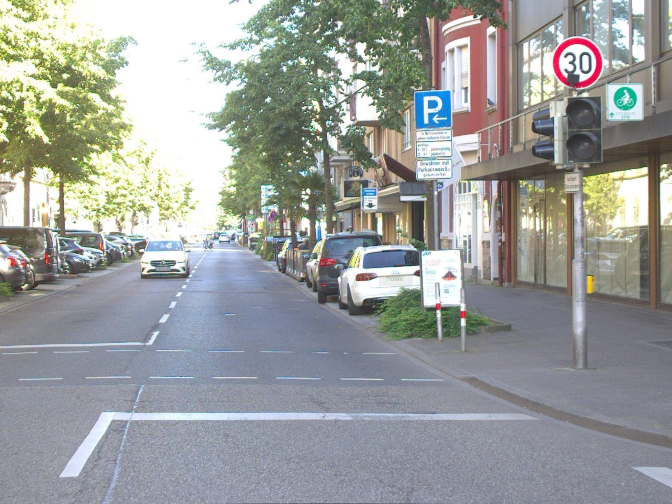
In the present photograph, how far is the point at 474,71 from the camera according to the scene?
42.9 meters

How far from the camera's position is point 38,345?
21.3 meters

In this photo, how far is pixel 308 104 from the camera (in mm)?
45654

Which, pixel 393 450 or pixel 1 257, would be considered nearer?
pixel 393 450

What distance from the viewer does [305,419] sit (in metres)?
12.6

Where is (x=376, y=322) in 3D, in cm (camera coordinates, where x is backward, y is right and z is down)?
(-2794, 79, 136)

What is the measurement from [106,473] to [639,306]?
1908 cm

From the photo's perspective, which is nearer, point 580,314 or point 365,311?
point 580,314

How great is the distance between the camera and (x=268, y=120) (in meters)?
46.3

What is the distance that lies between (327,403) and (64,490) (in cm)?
537

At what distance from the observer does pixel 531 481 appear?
30.9 ft

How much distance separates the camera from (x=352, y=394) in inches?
589

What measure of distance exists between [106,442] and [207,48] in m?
36.9

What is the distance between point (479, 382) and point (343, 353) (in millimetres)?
4779

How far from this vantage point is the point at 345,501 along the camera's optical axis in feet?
28.2

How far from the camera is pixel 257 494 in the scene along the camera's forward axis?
8.82 meters

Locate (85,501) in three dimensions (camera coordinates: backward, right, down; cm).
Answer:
(-848, -148, 146)

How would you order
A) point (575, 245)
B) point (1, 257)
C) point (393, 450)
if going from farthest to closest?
point (1, 257)
point (575, 245)
point (393, 450)

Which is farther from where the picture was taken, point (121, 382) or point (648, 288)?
point (648, 288)

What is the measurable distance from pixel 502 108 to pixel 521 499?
32170 mm

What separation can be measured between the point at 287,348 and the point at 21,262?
19518 mm

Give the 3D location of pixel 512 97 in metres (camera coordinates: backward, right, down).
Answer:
(-38.31, 4.69, -4.08)

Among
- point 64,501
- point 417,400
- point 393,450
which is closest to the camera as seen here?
point 64,501
